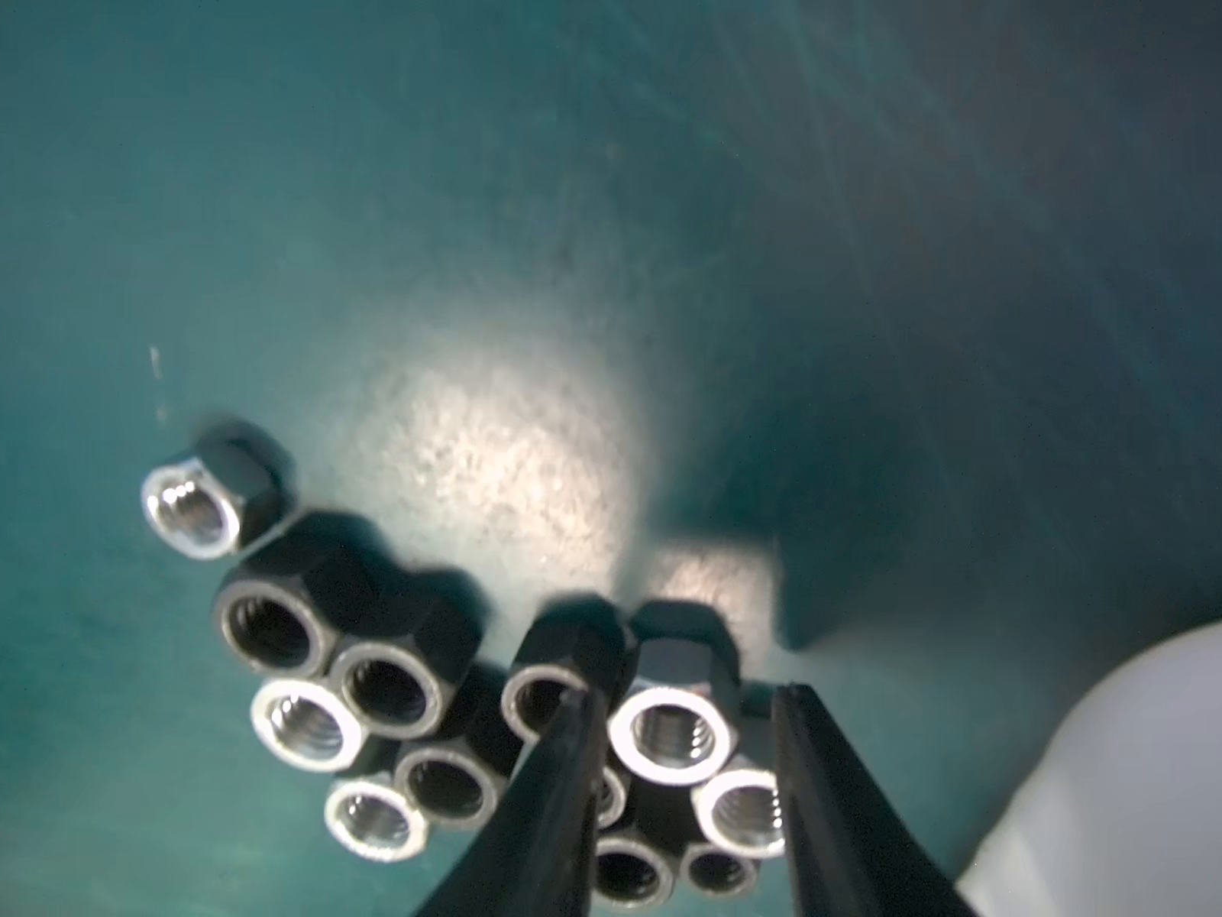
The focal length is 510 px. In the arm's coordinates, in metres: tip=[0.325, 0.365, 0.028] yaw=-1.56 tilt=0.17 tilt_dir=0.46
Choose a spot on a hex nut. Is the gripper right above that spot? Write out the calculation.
Hex nut: at (212, 494)
Going straight down, the gripper lands at: (679, 717)
Error right in the image ≈ -0.088 m
Error up in the image ≈ 0.040 m
Image right, in the arm's axes = (cos(yaw), sin(yaw)) = (cos(-1.56), sin(-1.56)) = (0.011, -1.000)
Image up, in the arm's axes = (-sin(yaw), cos(yaw)) = (1.000, 0.011)
Move = error right × image right + error up × image up = -0.088 × (0.011, -1.000) + 0.040 × (1.000, 0.011) = (0.039, 0.088) m
Target = tip + move = (0.325, 0.365) + (0.039, 0.088) = (0.364, 0.453) m
Distance to move = √(0.039² + 0.088²) = 0.096 m
Lined up (within 0.02 m)? 0.096 ≥ 0.02, so no
